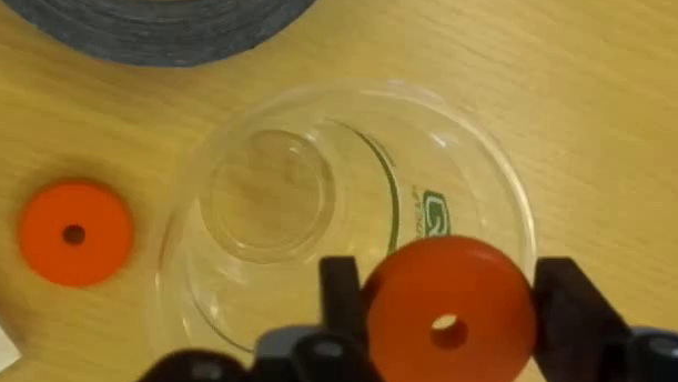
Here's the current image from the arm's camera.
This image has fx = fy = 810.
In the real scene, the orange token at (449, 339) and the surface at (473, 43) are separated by 16.3 cm, point to point.
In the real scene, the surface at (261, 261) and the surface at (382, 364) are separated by 13.4 cm, point to point.
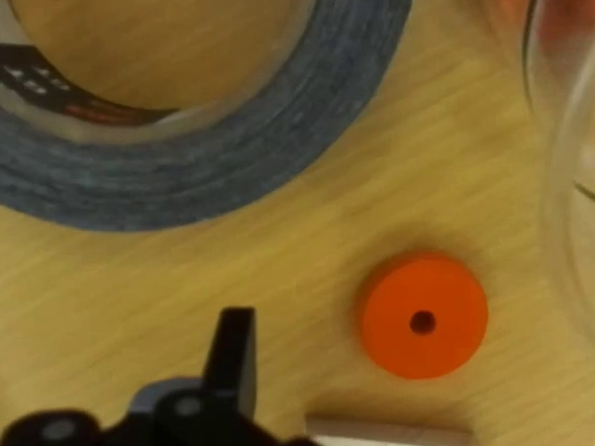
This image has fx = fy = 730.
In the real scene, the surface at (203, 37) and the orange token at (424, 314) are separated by 9.8 cm, point to point.
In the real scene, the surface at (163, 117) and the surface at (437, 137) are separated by 7.7 cm, point to point.
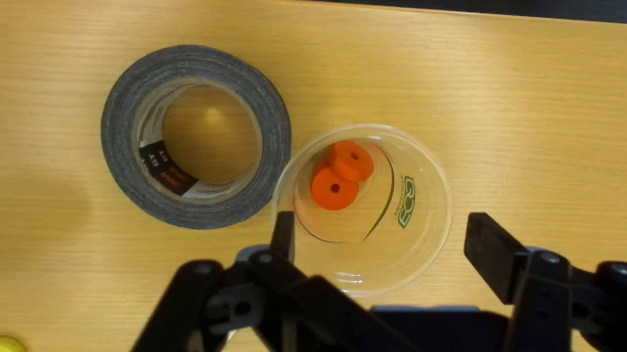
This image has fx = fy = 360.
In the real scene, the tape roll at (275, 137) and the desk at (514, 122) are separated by 19.7 cm, point to point.
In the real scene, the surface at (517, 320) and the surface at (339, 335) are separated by 4.1 cm, point to point.
